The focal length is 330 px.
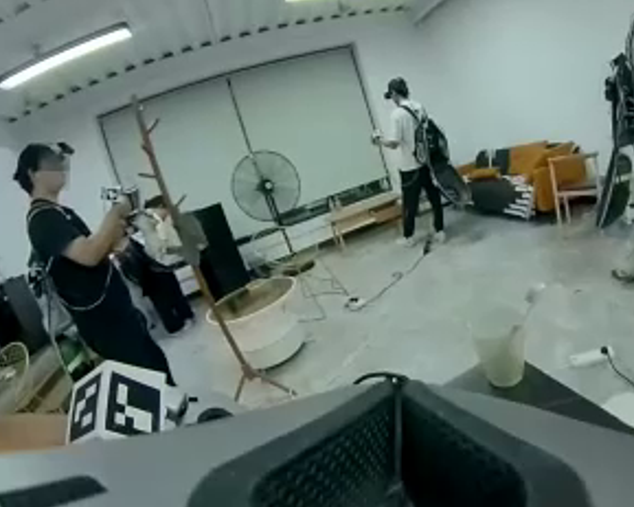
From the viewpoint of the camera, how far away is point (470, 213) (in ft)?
11.286

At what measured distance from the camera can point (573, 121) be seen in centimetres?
233.8

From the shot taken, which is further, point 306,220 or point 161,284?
point 306,220

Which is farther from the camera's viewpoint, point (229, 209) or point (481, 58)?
point (229, 209)

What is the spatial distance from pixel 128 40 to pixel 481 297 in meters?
3.976

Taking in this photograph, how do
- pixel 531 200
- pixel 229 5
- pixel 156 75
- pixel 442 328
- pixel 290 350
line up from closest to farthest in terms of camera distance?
pixel 442 328 < pixel 290 350 < pixel 531 200 < pixel 229 5 < pixel 156 75

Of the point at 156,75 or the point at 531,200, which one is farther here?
the point at 156,75

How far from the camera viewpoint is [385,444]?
8.7 centimetres

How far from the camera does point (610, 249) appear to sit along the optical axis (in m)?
1.703

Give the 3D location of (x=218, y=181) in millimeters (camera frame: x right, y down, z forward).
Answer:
(-1284, -904, 4288)

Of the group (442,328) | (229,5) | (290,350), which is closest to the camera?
(442,328)

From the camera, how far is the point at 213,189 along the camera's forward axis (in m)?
4.303

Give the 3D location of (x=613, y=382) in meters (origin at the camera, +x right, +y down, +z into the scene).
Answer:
(1.144, 0.565, 0.959)

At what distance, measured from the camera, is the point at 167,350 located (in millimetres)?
3061

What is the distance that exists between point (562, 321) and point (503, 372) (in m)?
1.414

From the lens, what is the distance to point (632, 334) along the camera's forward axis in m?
1.080

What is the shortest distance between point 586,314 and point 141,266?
138.75 inches

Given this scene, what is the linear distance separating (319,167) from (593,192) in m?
3.325

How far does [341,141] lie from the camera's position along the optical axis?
4376 millimetres

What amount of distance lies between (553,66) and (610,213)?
209.8cm

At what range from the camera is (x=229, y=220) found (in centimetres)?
443.9

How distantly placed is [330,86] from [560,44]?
287.8 centimetres

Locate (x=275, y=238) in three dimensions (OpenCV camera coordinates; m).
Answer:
(-0.553, -0.199, 4.481)
